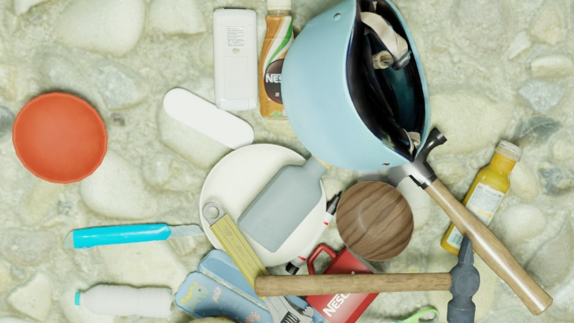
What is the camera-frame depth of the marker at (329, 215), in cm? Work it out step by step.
Edge pixels: (342, 193), (289, 274)
Real size across the line of sight ≈ 14.6 cm
Size in pixels = √((342 - 289)² + (274 - 193)²) = 97 px
Focal length ≈ 710 px
Distance = focal length × real size / size in pixels = 710 × 14.6 / 97 = 106.9 cm
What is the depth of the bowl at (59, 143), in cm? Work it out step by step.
Edge pixels: (12, 137), (107, 137)
Real size across the line of sight ≈ 13.0 cm
Size in pixels = 107 - 12 = 95 px
Distance = focal length × real size / size in pixels = 710 × 13.0 / 95 = 97.2 cm
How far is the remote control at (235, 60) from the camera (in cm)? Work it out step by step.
Edge pixels: (233, 8), (236, 112)
Real size across the line of sight ≈ 14.3 cm
Size in pixels = √((236 - 233)² + (112 - 8)²) = 104 px
Distance = focal length × real size / size in pixels = 710 × 14.3 / 104 = 97.6 cm
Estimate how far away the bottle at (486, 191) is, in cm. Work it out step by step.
Edge pixels: (513, 143), (452, 254)
Real size across the line of sight ≈ 19.3 cm
Size in pixels = √((513 - 452)² + (254 - 143)²) = 127 px
Distance = focal length × real size / size in pixels = 710 × 19.3 / 127 = 107.9 cm
